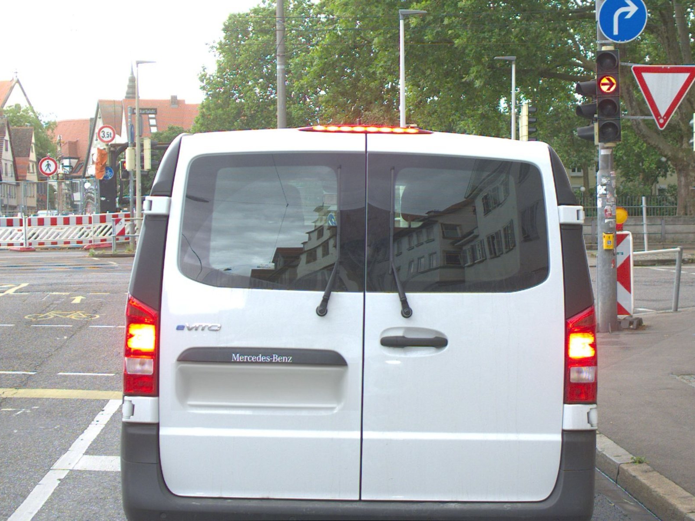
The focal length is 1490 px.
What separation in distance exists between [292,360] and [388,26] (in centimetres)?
4406

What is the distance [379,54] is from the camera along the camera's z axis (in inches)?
1944

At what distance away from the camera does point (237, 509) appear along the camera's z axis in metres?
5.45

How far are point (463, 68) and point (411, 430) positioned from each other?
44.9 m

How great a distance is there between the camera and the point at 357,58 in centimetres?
4912

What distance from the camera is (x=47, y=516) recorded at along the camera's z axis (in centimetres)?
764

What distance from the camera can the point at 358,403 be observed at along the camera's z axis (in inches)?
215

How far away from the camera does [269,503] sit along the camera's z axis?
546 centimetres

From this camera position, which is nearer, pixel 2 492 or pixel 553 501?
pixel 553 501

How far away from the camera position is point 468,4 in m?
42.0

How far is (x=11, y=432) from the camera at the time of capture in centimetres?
1032

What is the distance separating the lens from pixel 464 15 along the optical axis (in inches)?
1750

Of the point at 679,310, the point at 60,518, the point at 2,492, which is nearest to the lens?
the point at 60,518

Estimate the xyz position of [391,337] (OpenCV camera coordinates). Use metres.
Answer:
(0.16, 0.28, 5.43)

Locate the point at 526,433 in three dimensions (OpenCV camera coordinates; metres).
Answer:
(0.66, 0.63, 5.46)

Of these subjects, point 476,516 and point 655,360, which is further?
point 655,360

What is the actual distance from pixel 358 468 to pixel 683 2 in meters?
44.6

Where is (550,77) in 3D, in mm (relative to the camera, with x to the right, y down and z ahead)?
(6611, -5958, 48602)

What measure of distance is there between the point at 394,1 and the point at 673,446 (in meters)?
38.3

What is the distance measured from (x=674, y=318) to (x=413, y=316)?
15391mm

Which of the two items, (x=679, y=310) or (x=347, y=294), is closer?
(x=347, y=294)

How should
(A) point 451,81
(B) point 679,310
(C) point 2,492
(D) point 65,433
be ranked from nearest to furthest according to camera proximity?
(C) point 2,492 → (D) point 65,433 → (B) point 679,310 → (A) point 451,81

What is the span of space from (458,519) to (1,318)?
14.3 meters
